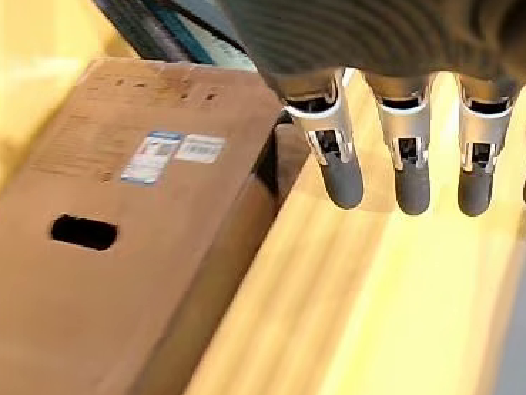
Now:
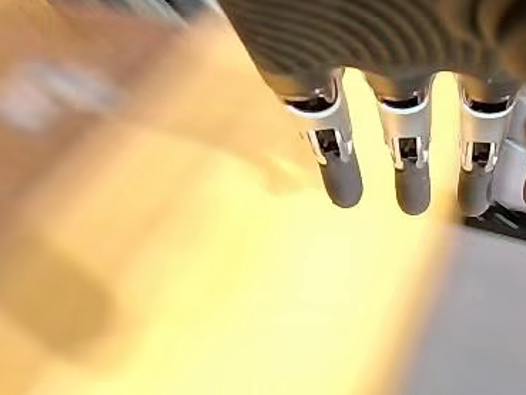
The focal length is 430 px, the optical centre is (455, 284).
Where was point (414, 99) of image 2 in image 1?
on the gripper
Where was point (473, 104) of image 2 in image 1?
on the gripper
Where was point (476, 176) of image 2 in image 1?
on the gripper
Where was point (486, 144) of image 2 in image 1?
on the gripper
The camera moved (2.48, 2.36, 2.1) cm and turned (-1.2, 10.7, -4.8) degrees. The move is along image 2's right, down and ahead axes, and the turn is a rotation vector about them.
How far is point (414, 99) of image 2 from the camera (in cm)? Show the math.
Match in image 1: it moves with the camera, so can't triangulate
Depth by eye ≈ 11.1 cm
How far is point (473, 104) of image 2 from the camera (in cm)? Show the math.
Match in image 1: it moves with the camera, so can't triangulate
Depth by eye ≈ 11.8 cm
